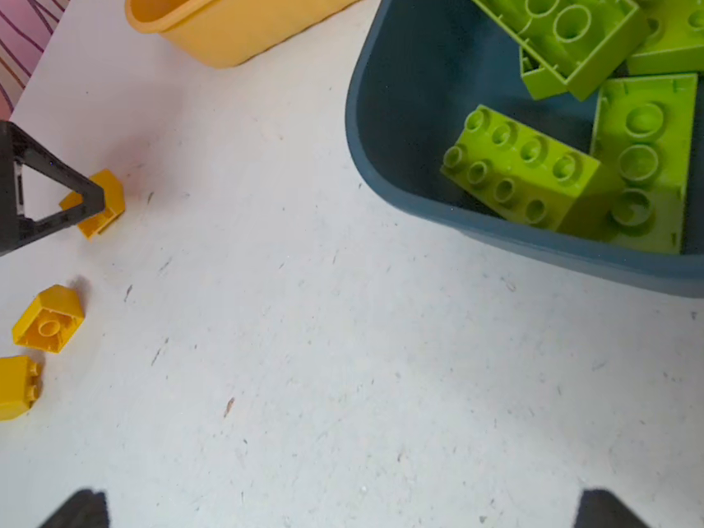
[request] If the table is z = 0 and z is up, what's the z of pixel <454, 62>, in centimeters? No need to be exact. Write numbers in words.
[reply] Two centimetres
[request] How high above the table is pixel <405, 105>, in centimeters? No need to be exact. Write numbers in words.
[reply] Four centimetres
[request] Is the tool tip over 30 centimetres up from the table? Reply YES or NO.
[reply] NO
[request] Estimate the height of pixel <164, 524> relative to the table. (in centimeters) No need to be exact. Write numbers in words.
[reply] Zero centimetres
